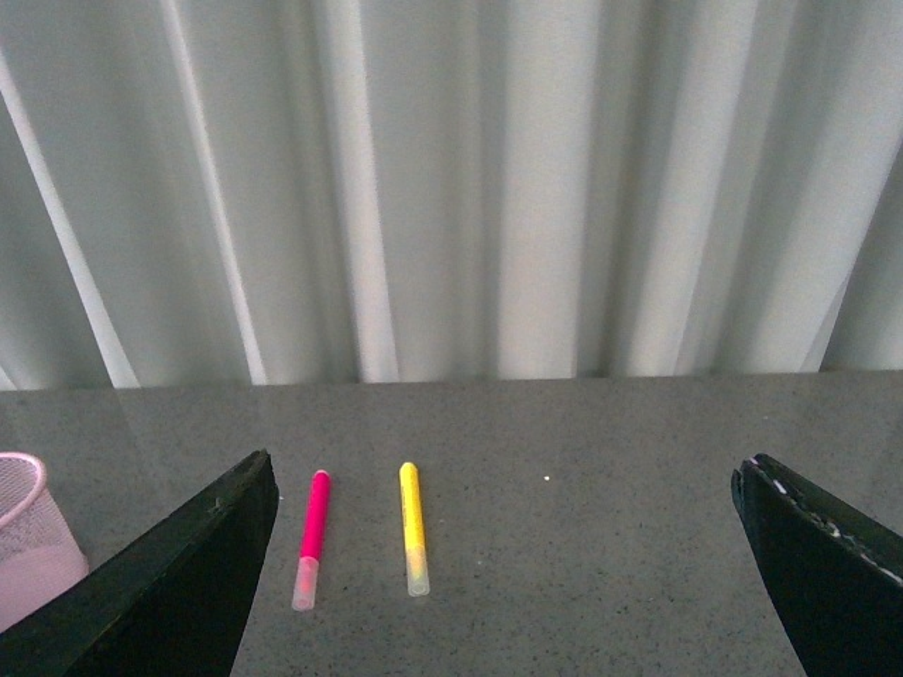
Tell me the gap between the fingertips and the yellow marker. Give it in mm. Answer in JSON.
Answer:
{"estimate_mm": 370}
The pink pen: how far above or below the gripper axis, as the wrist camera sees it (mm)? Answer in JSON. Use signs: + is up.
Answer:
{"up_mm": -288}
Estimate how far the pink pen sits to the left or right of the gripper tips. Give it in mm. Answer in JSON. Count right as positive.
Answer:
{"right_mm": -119}
